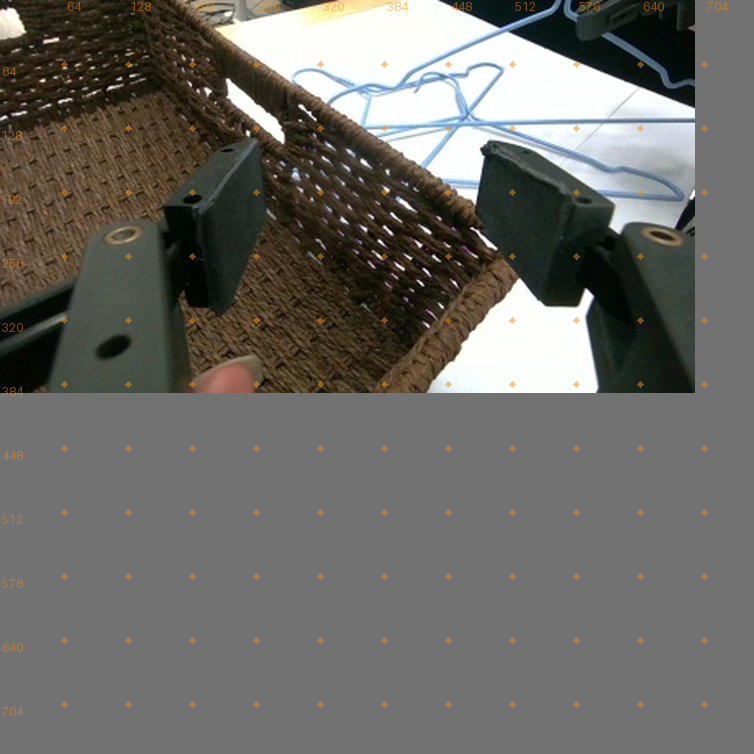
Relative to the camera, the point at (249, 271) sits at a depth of 24.2 cm.
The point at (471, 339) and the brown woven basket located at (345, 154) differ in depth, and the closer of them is the brown woven basket located at (345, 154).
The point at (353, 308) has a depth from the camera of 23.2 cm.
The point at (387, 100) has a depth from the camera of 41.4 cm.
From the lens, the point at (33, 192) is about 26.4 cm away.
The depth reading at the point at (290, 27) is 54.6 cm.
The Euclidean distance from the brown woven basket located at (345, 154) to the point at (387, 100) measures 24.5 cm.
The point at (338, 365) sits 20.7 cm from the camera.
